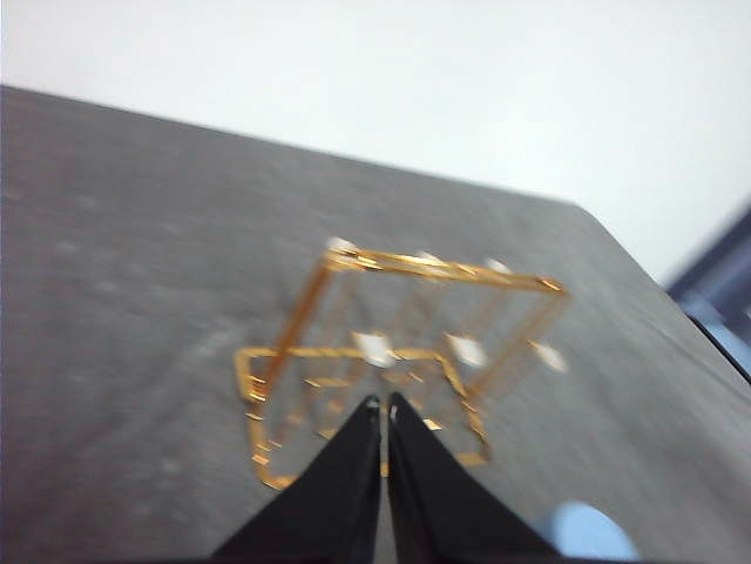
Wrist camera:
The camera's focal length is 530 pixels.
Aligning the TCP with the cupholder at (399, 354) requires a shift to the right.
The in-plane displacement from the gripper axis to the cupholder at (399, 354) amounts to 15mm to the right and 200mm down.
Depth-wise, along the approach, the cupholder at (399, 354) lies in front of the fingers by 401mm.
